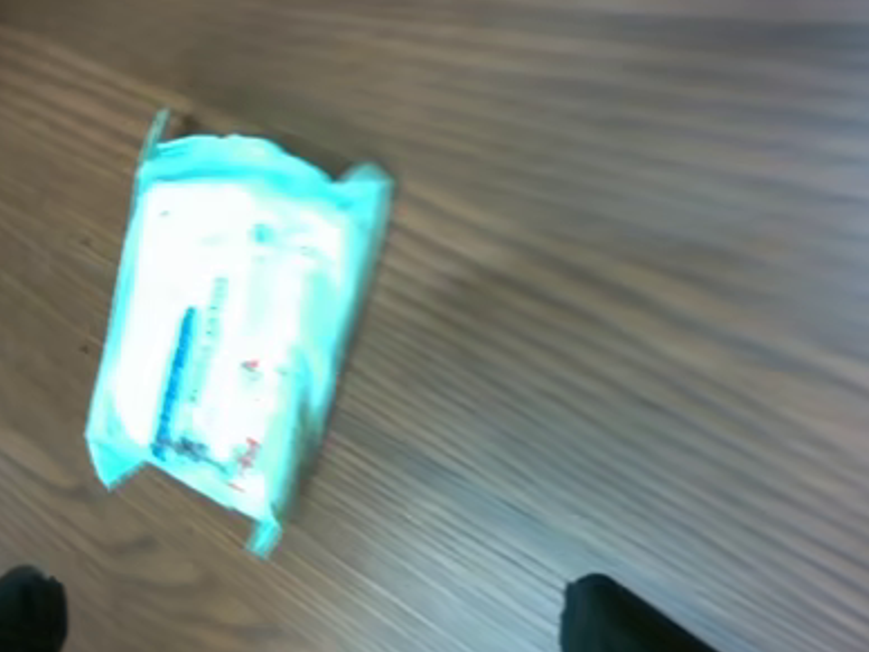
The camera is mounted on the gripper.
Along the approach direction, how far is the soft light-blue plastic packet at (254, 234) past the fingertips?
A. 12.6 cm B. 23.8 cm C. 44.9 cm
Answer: A. 12.6 cm
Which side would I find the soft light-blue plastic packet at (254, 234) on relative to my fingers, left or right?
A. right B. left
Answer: B. left
